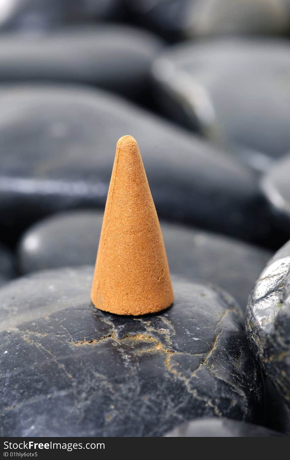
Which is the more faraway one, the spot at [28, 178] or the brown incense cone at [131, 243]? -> The spot at [28, 178]
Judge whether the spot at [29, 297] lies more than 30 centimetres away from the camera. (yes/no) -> No
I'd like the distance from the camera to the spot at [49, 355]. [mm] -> 112 millimetres
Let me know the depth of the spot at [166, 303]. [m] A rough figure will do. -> 0.12 metres
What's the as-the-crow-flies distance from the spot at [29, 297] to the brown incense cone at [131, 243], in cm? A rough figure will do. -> 2 centimetres
